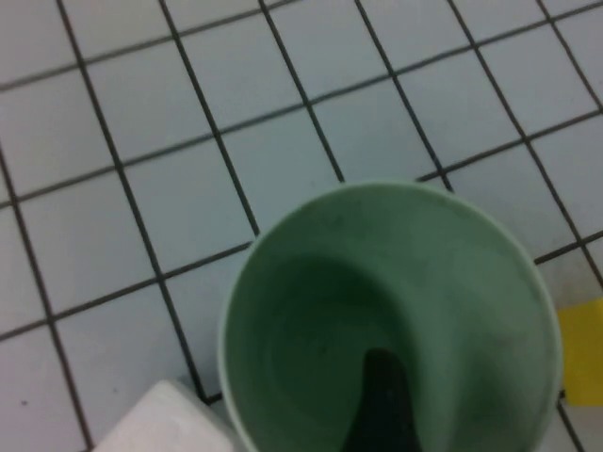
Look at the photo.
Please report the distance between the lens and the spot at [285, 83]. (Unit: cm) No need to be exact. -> 25 cm
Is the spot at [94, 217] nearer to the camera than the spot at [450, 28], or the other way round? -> The spot at [94, 217]
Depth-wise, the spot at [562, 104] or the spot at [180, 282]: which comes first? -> The spot at [180, 282]
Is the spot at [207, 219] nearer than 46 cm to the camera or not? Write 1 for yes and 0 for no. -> 1
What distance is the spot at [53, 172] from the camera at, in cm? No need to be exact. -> 23 cm
